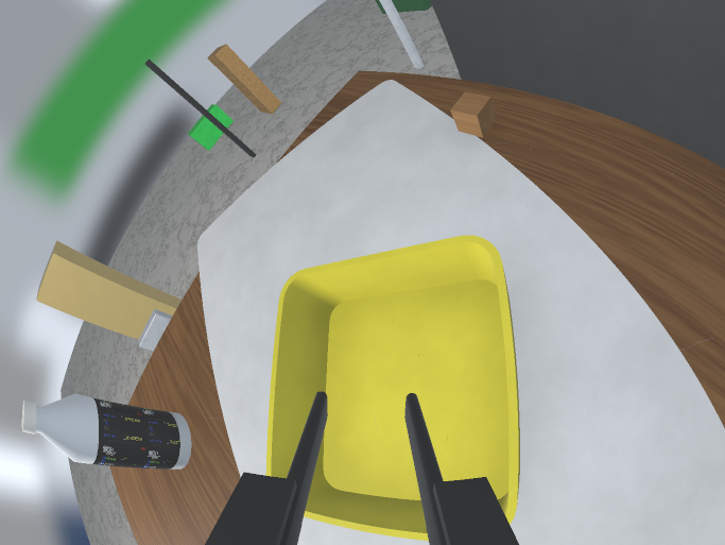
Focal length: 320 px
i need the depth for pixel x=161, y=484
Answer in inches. 11.2 inches
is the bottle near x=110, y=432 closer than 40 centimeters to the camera Yep
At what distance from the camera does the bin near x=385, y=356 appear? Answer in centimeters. 22.0 centimeters
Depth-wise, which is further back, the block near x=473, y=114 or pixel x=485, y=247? The block near x=473, y=114
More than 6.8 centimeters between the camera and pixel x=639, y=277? Yep
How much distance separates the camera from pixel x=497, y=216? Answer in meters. 0.222 meters
